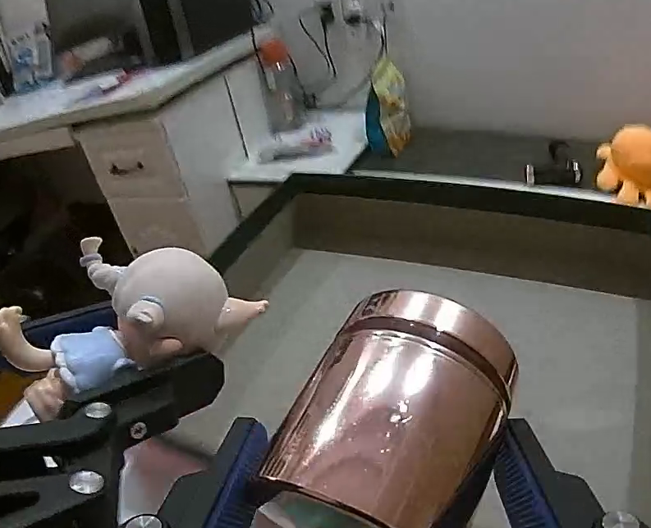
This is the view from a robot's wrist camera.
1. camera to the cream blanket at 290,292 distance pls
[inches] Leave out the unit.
Not in view.
